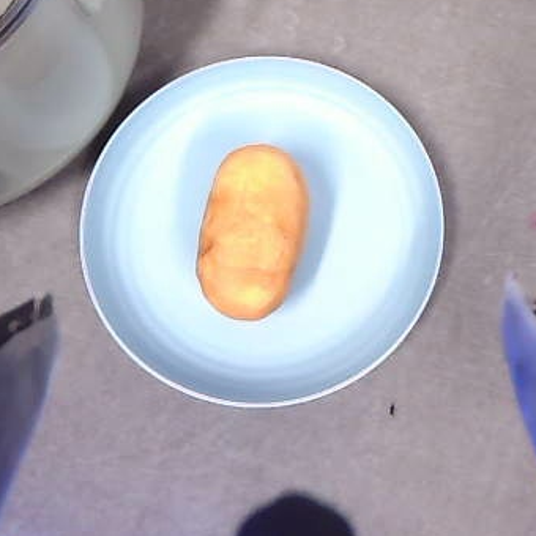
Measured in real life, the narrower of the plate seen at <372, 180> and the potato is the potato.
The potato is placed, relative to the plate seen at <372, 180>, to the left in this shot.
